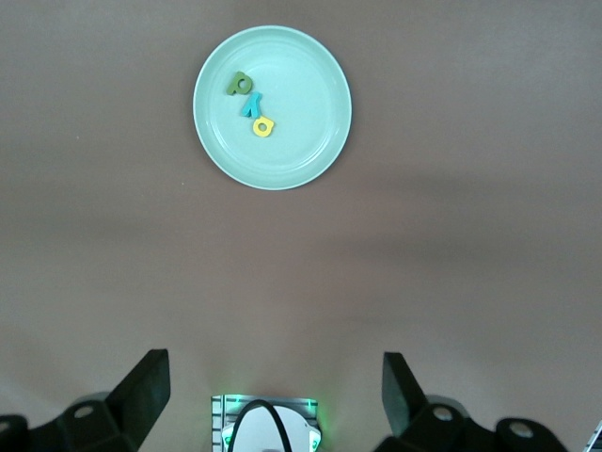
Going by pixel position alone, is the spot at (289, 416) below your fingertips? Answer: yep
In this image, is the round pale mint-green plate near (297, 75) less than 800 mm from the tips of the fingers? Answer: yep
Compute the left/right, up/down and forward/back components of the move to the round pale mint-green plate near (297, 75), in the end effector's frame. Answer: right by 7 mm, up by 216 mm, forward by 323 mm
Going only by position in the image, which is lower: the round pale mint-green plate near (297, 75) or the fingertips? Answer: the fingertips
